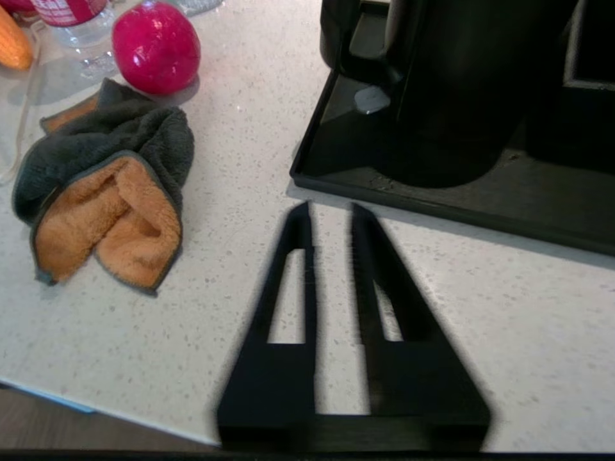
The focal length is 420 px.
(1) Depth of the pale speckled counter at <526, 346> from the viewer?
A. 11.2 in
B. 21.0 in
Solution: A
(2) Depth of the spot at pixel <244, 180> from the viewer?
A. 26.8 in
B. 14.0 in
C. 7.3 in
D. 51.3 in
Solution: B
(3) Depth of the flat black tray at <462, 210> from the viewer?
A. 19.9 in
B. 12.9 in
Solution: B
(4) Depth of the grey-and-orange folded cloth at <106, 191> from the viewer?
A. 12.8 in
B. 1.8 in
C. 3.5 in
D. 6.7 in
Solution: A
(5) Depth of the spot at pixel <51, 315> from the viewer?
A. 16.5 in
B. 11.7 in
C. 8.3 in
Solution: B
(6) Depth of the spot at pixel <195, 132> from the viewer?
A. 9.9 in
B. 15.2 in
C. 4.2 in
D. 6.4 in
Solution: B
